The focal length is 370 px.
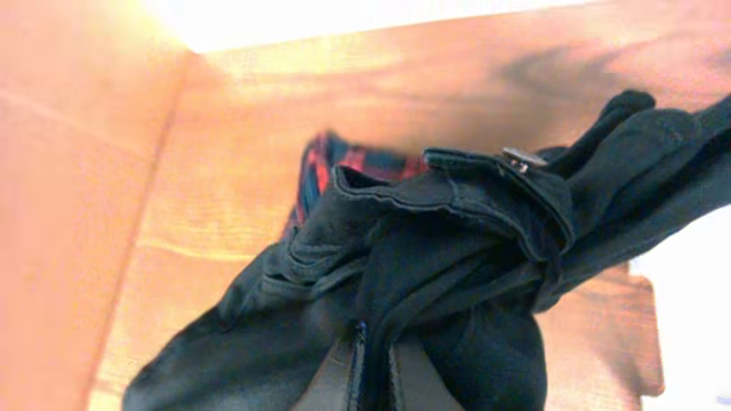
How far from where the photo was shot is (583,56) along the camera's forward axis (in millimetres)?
422

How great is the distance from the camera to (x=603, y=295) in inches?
13.77

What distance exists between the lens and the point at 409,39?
50.7cm

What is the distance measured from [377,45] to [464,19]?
120mm

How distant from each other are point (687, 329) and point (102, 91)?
73.8cm

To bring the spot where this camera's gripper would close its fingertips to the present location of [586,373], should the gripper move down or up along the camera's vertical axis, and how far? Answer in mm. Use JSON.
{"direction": "down", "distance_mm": 120}

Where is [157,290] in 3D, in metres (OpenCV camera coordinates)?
(-0.301, 0.120, 0.526)

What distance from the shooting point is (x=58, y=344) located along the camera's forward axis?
483 mm

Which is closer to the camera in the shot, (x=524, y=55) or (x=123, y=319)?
(x=524, y=55)

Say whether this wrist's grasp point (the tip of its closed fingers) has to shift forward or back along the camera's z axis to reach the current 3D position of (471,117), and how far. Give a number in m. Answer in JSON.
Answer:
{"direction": "forward", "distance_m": 0.350}

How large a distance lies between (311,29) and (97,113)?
328mm

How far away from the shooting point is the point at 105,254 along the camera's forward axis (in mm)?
536

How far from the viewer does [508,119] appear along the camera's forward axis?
1.411 feet

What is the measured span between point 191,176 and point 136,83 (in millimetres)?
166

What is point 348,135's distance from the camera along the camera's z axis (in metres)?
0.495

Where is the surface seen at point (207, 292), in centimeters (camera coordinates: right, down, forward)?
(-21.5, 11.6, 49.6)

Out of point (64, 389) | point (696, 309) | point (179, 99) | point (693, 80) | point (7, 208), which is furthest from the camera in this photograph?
point (179, 99)

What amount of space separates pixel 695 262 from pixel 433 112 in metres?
0.302

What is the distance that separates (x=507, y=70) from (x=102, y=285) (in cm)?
62.8

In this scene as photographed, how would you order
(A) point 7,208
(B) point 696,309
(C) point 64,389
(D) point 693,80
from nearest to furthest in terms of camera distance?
(B) point 696,309
(D) point 693,80
(A) point 7,208
(C) point 64,389

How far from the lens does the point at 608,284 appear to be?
0.351 meters

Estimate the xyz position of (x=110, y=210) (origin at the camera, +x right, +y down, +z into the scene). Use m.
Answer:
(-0.377, 0.006, 0.539)

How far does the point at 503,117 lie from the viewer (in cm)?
43.3

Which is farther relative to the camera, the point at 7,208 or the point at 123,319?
the point at 123,319

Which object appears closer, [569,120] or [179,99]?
[569,120]

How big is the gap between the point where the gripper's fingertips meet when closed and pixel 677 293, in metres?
0.368

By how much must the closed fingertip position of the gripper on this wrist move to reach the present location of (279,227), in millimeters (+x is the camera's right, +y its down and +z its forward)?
(-115, -6, 393)
